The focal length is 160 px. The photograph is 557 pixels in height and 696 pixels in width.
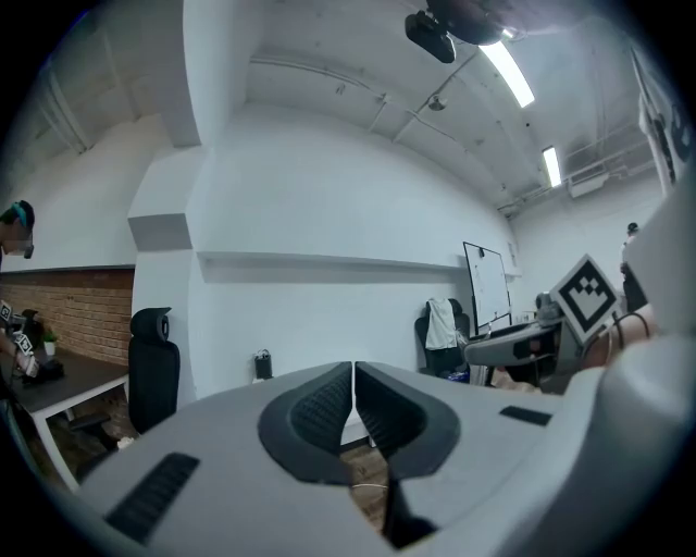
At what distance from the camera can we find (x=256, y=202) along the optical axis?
89.9cm

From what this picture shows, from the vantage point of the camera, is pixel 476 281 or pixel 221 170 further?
pixel 476 281

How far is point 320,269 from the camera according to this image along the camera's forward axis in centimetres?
115.5

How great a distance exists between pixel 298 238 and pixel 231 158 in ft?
2.721

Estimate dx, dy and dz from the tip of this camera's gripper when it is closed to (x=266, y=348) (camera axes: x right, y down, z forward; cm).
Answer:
(-51.4, 38.3, 79.4)

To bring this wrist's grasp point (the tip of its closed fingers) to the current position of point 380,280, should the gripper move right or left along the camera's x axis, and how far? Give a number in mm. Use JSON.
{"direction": "right", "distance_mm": 246}

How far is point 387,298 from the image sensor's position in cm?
132.6

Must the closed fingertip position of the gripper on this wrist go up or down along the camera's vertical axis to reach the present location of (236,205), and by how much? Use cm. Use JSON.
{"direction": "up", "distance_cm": 50.2}

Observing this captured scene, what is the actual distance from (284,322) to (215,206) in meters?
0.848

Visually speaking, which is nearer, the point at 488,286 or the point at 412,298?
the point at 412,298

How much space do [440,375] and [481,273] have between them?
3.912ft

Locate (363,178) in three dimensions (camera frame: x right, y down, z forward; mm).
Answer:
(127, -861, 1297)

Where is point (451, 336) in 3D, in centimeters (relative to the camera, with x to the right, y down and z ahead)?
(83.6, 48.0, 117.0)

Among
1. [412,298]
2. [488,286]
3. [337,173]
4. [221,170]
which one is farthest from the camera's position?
[488,286]

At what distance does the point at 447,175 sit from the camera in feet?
6.800

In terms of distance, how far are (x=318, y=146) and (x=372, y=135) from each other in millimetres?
825

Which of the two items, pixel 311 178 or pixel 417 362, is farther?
pixel 417 362

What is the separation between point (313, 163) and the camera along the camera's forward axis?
113.0 cm

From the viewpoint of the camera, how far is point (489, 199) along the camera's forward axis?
2.765 meters

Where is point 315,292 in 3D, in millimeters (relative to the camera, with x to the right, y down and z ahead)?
(-228, 97, 1107)

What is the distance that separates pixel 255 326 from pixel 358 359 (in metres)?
0.736

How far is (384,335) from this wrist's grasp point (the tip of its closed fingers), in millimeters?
1229

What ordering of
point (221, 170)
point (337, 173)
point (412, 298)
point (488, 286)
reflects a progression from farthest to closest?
point (488, 286) → point (412, 298) → point (337, 173) → point (221, 170)

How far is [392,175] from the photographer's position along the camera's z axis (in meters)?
1.466

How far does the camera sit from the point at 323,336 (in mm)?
1059

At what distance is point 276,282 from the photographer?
3.340ft

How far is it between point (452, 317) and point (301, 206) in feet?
4.837
